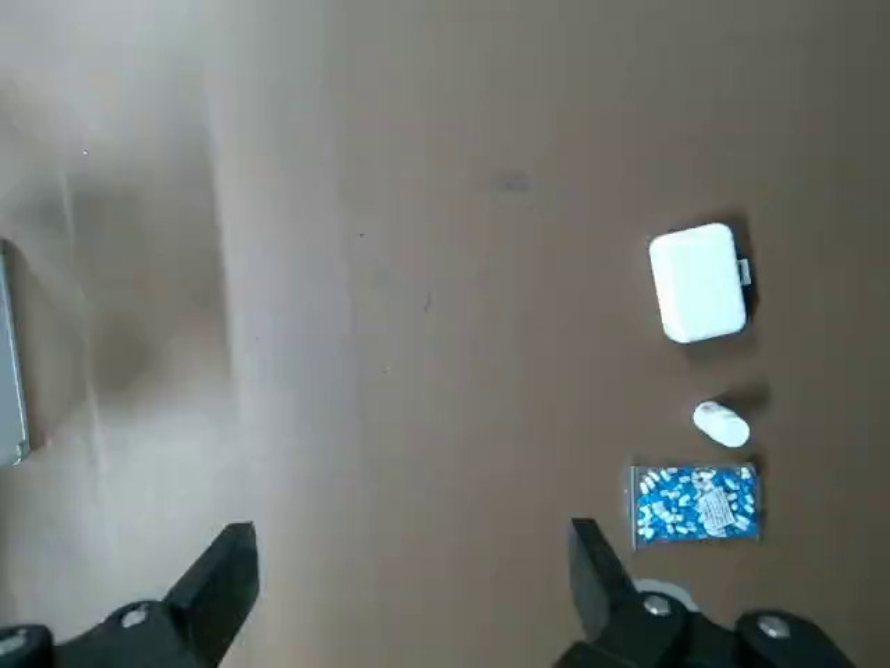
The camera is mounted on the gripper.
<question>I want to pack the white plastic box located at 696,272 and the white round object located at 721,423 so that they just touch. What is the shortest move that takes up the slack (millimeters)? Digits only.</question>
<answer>71</answer>
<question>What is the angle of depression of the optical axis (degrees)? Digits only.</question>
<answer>83</answer>
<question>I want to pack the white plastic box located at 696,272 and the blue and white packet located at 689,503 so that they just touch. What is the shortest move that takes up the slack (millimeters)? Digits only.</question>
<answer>136</answer>
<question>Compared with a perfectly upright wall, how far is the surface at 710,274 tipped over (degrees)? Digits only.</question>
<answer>89</answer>
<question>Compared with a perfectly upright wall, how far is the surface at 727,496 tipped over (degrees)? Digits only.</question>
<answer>85</answer>
